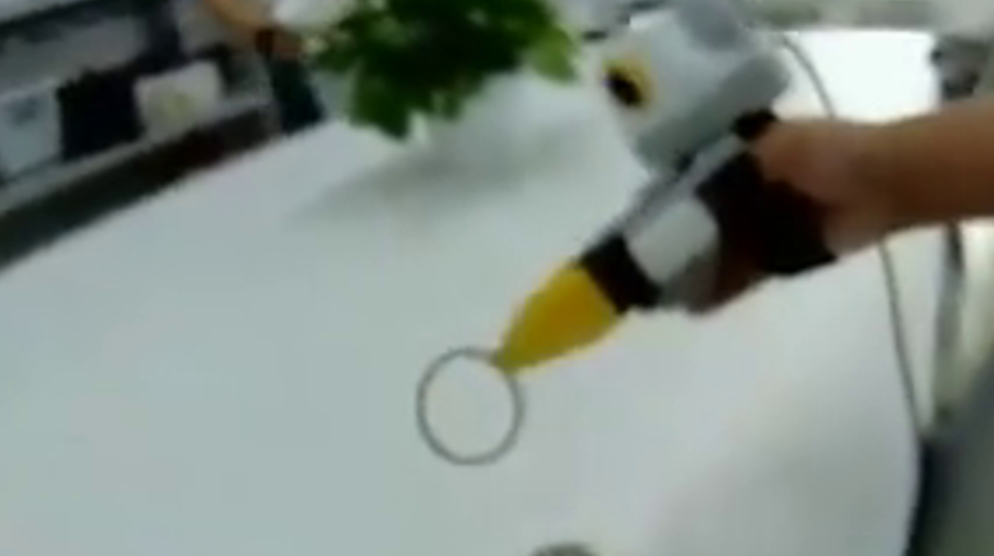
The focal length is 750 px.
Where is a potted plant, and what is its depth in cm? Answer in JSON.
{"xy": [442, 47], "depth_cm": 89.7}
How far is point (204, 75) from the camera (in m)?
2.612
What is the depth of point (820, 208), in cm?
29.2
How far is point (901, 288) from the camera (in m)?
0.512
